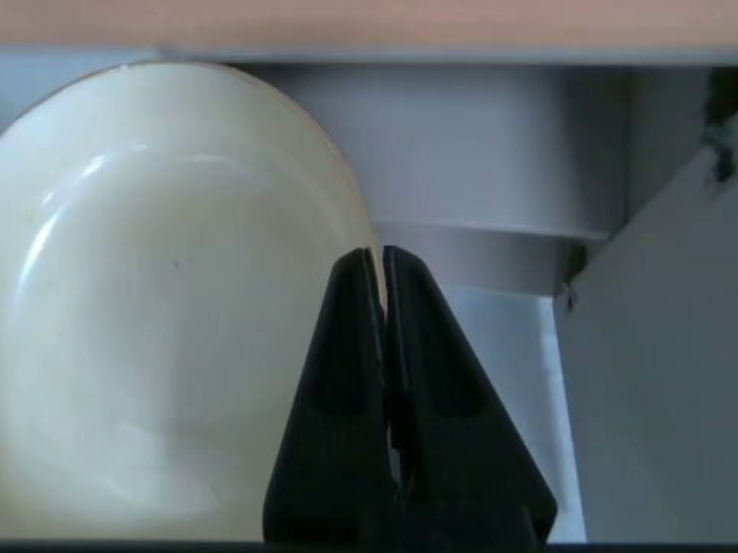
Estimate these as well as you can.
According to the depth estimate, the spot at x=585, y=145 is 59 cm from the camera.
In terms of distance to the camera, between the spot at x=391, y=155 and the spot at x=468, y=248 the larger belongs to the spot at x=468, y=248.
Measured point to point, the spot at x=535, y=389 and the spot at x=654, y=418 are 42 cm apart.
